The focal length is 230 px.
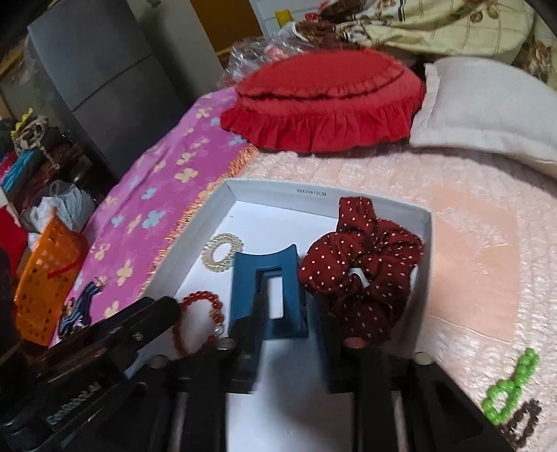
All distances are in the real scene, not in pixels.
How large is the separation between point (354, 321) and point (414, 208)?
94 millimetres

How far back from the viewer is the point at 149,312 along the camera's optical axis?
10.9 cm

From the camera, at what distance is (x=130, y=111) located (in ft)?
2.843

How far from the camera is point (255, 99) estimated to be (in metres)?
0.303

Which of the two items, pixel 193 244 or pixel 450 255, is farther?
pixel 193 244

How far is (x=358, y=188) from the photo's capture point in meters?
0.216

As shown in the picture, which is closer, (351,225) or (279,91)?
(351,225)

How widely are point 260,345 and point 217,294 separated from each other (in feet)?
0.392

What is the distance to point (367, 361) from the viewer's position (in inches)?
2.47

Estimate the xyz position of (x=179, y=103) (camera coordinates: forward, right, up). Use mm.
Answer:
(1124, -592, 747)

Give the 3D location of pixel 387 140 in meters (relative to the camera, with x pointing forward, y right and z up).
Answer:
(0.215, 0.117, 0.095)

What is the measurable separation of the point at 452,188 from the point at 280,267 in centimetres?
19.0

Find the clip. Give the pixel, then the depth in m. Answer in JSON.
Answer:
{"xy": [267, 287], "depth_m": 0.168}

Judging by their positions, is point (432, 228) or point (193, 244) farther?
point (193, 244)

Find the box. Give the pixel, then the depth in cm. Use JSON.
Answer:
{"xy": [242, 188], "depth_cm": 23.8}

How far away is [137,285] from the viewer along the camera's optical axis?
24.0 centimetres

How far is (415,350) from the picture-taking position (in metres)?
0.093

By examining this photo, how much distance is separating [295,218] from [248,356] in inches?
6.21

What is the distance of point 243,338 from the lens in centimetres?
8.0
